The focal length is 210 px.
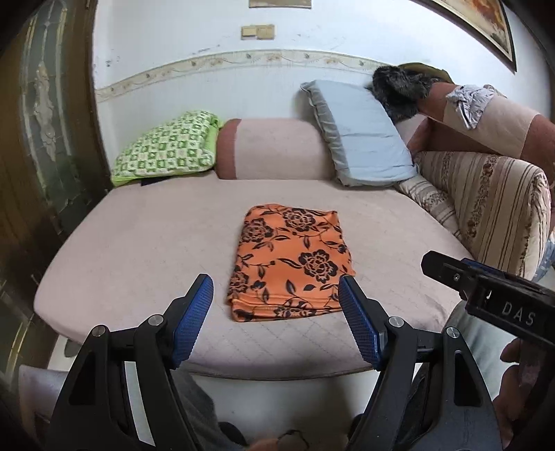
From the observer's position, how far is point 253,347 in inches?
12.80

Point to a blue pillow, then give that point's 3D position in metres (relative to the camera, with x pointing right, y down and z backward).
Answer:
[361,135], at (0.344, -0.362, -0.743)

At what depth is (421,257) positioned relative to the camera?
0.478 meters

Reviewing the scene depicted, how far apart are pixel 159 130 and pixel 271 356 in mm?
977

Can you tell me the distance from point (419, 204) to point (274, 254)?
64.5cm

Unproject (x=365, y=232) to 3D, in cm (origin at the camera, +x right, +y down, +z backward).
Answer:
(26.1, 1.7, -57.4)

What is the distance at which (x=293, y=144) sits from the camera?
842 millimetres

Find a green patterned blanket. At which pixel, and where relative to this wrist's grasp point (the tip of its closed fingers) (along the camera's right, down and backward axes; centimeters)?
[167,145], offset (-45.1, -37.5, -63.9)

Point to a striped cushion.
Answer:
[493,204]

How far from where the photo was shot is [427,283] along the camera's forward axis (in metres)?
0.406

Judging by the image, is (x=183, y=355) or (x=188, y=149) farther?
(x=188, y=149)

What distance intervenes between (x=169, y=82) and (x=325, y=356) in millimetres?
1331

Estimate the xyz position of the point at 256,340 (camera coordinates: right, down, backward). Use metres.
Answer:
(-0.032, 0.197, -0.334)

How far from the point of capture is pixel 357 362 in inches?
12.17

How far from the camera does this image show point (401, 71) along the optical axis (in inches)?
27.19

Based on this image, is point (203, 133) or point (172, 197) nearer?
point (172, 197)

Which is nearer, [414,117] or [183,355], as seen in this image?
[183,355]

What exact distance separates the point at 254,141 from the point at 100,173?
1.013 metres

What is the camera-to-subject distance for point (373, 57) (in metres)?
0.796

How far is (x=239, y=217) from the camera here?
634mm

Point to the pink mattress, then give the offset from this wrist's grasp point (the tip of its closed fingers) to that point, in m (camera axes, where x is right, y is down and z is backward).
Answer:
(138, 249), offset (-0.371, 0.027, -0.365)

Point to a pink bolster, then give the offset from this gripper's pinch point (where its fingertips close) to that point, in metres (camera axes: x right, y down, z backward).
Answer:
[277, 149], offset (0.013, -0.354, -0.712)
